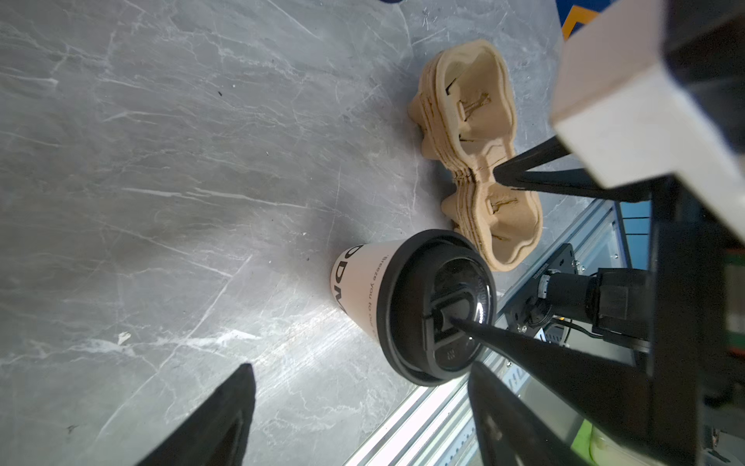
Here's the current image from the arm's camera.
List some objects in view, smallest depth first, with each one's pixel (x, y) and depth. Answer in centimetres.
1. white paper coffee cup: [357, 273]; 18.9 cm
2. beige cardboard cup carrier: [463, 105]; 29.5 cm

